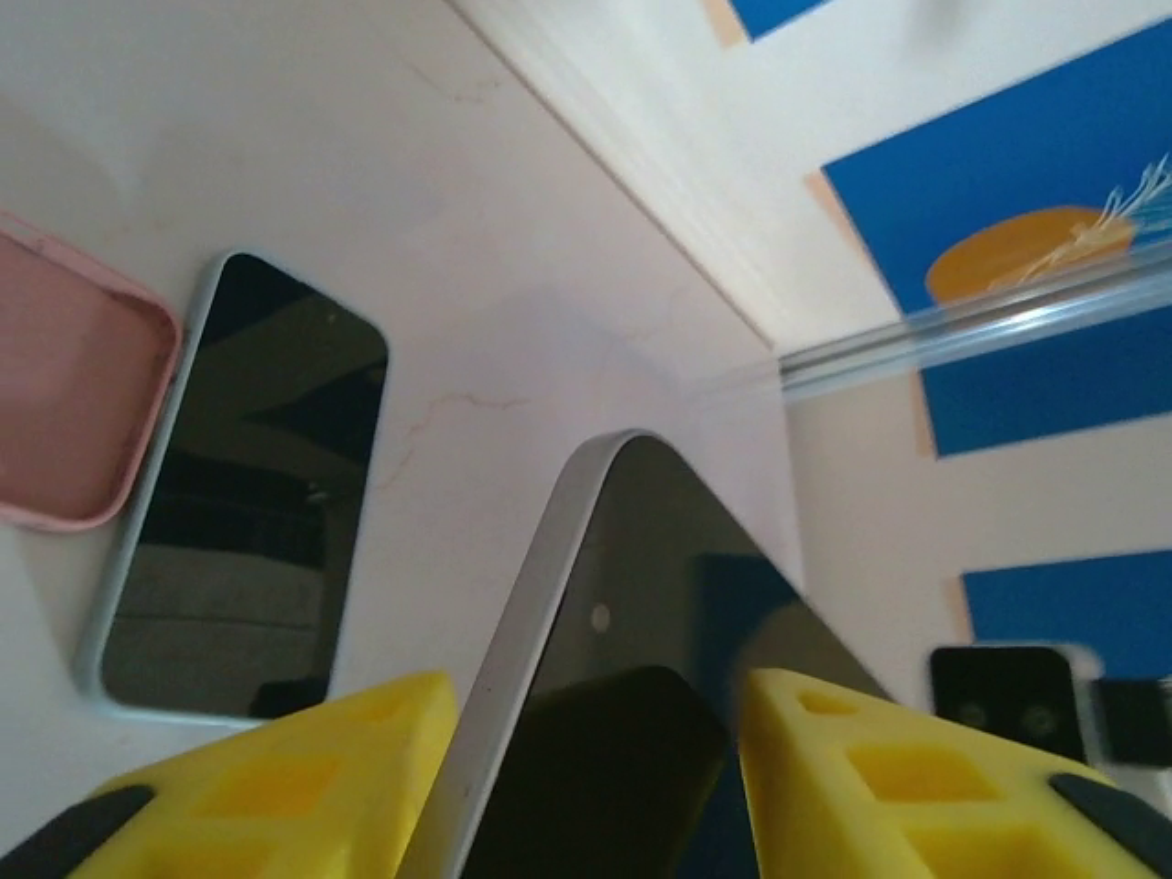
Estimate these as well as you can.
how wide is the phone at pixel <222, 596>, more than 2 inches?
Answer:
yes
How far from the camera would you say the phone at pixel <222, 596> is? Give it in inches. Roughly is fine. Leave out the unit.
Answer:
8
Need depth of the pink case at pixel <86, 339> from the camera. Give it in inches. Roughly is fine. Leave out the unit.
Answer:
8
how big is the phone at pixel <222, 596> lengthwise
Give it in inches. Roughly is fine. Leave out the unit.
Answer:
6
